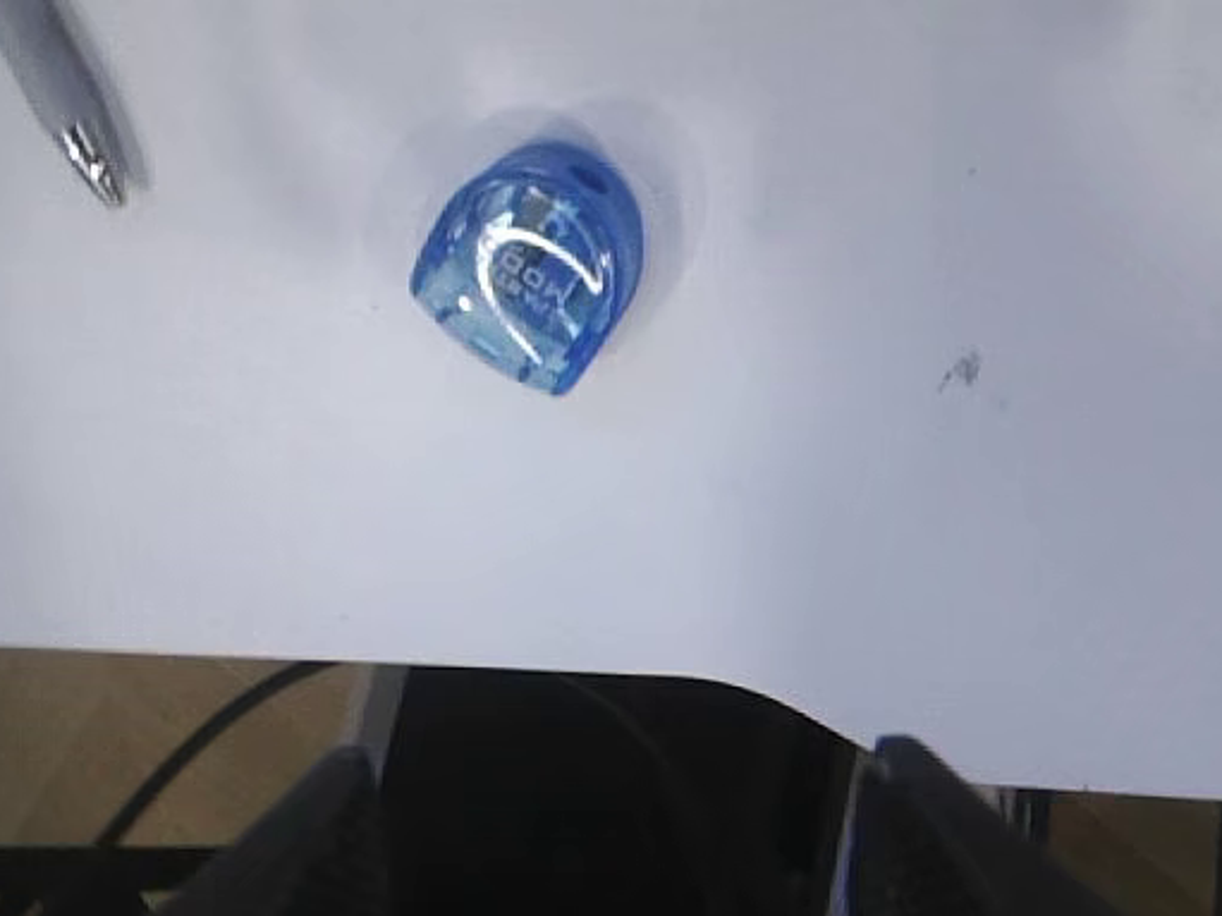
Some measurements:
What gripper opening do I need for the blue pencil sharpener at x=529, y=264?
Just about 3.5 centimeters.
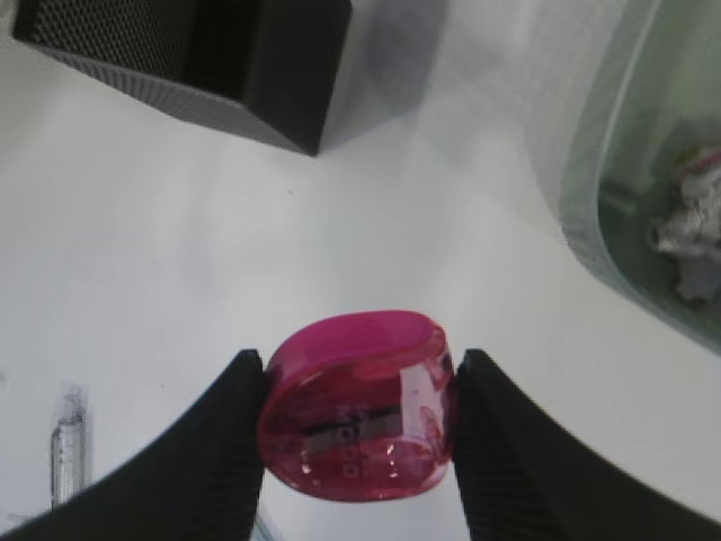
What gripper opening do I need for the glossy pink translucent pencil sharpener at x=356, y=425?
Just about 3.8 centimeters.
